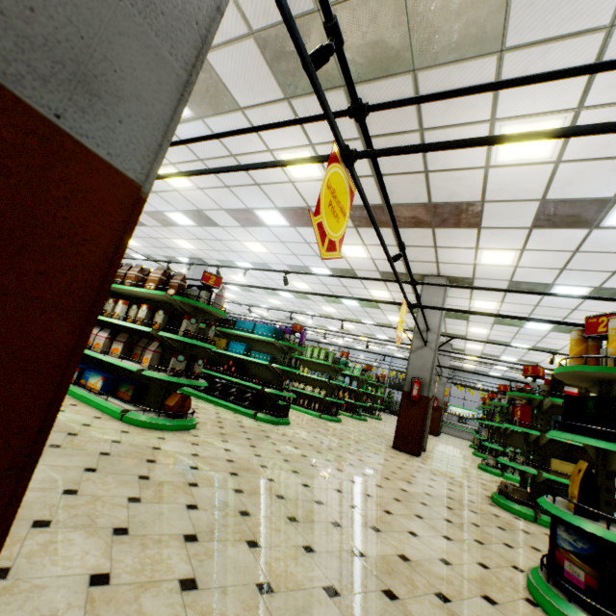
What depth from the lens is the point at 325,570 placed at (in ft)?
7.03

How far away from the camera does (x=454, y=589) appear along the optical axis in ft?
7.63

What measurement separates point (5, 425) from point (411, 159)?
222 inches

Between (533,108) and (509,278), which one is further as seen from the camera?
(509,278)

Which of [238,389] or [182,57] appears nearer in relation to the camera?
[182,57]

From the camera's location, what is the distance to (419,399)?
8.30 meters

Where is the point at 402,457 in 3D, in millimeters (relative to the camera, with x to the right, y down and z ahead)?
(2256, 3561, 7328)

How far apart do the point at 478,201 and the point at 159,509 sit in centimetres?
633

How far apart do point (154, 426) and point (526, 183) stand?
22.1 ft

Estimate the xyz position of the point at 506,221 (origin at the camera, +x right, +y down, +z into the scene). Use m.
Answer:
(3.81, -1.65, 5.90)

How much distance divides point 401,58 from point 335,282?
865 cm

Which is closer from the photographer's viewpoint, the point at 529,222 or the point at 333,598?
the point at 333,598

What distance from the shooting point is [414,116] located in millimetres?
4258

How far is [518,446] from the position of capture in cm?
867

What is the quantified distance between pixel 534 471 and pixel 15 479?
6.44m

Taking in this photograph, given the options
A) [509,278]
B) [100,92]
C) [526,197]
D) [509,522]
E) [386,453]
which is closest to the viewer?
[100,92]

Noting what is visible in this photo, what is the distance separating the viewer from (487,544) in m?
3.38

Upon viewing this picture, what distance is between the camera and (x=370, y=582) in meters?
2.13

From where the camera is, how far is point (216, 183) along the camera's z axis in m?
7.23

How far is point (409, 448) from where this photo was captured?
8055mm

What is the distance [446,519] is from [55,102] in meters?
4.95

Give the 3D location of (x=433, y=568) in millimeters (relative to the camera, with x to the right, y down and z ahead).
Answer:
(1043, 2161, 2557)

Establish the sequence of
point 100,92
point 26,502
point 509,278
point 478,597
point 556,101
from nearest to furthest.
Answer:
point 100,92 → point 26,502 → point 478,597 → point 556,101 → point 509,278
